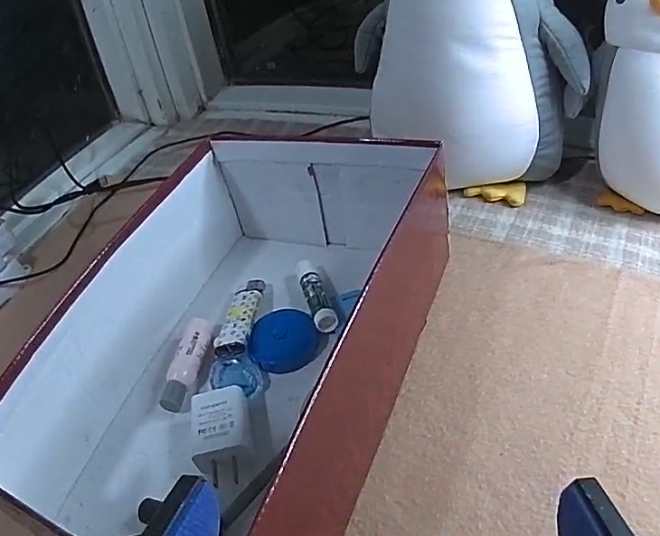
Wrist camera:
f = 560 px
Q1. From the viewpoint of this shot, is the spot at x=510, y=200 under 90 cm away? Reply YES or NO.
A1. YES

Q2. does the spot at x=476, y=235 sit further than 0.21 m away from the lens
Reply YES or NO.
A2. YES

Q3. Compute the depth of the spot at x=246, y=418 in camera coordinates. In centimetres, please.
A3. Estimated at 32.5 cm.

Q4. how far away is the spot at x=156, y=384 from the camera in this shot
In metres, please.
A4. The camera is 0.383 m from the spot at x=156, y=384.

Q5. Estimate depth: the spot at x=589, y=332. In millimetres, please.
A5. It's roughly 348 mm from the lens.

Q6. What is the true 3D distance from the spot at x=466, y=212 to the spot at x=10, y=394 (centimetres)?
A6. I get 37.7 cm.

